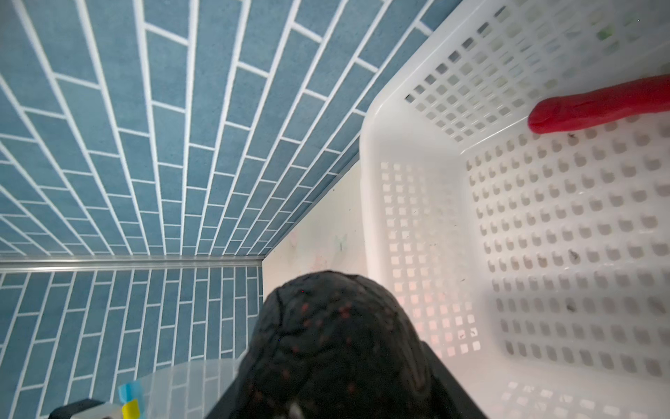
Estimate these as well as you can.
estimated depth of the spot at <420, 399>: 0.06 meters
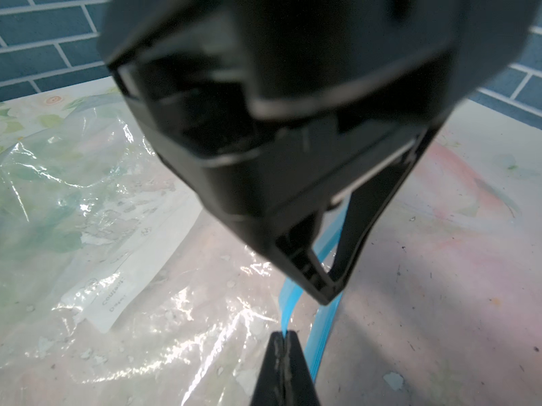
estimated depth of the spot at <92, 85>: 0.41 meters
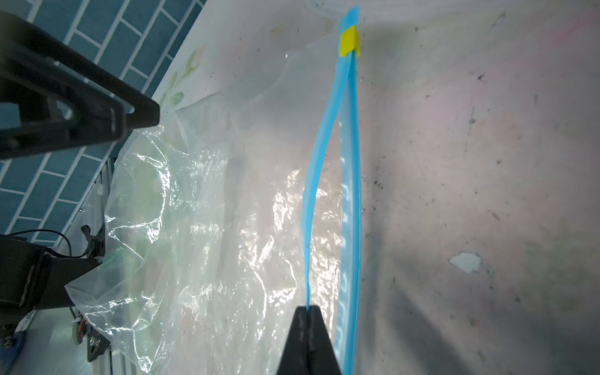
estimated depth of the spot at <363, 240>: 0.14 meters
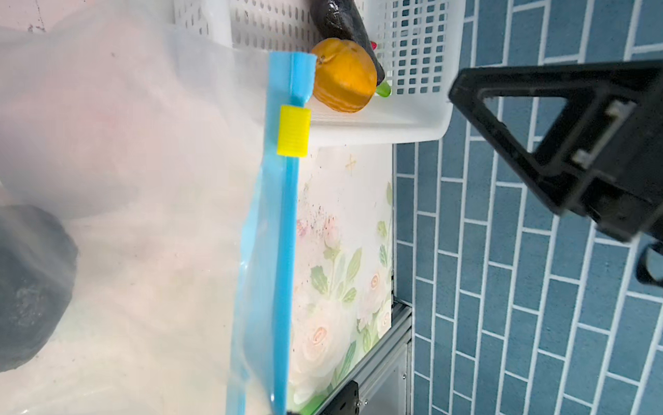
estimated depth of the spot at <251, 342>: 0.10 meters
